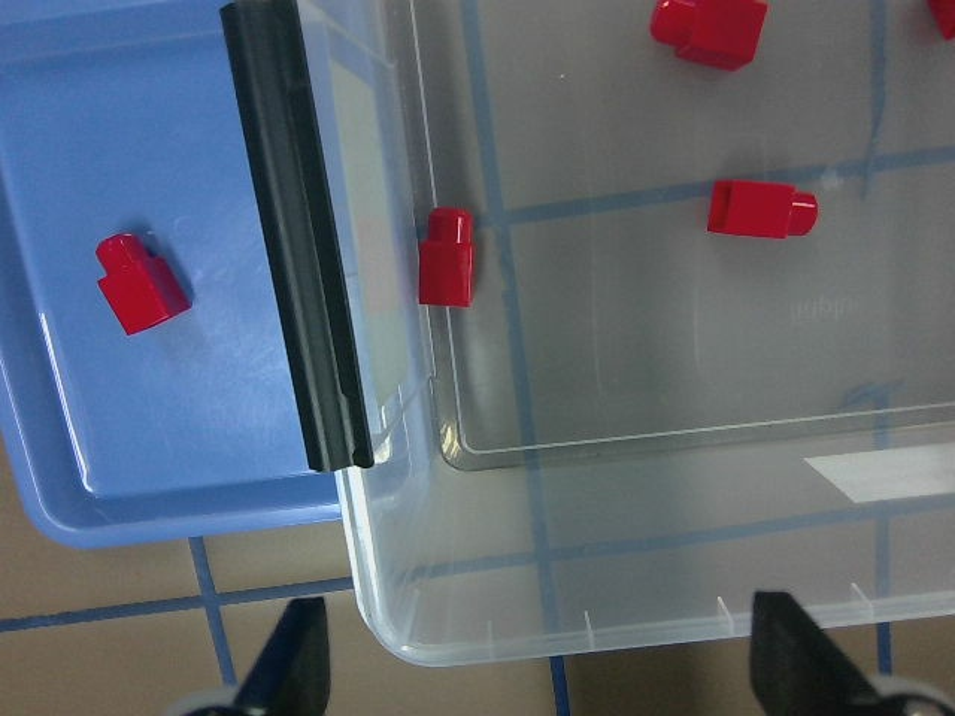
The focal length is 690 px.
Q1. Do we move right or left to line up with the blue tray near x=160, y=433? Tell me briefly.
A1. Easy: left.

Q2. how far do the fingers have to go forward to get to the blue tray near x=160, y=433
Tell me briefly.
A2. About 0.296 metres, forward only.

